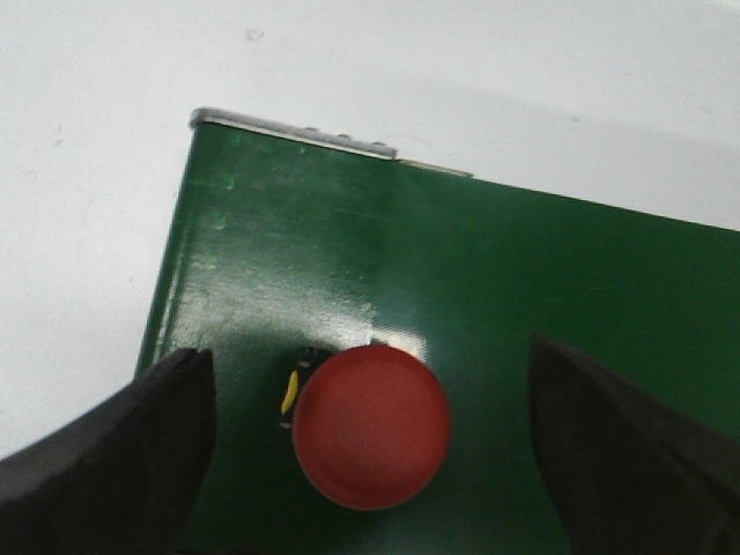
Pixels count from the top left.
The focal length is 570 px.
check: width of the red button located at x=371, y=421 < 0.06 m?

Yes

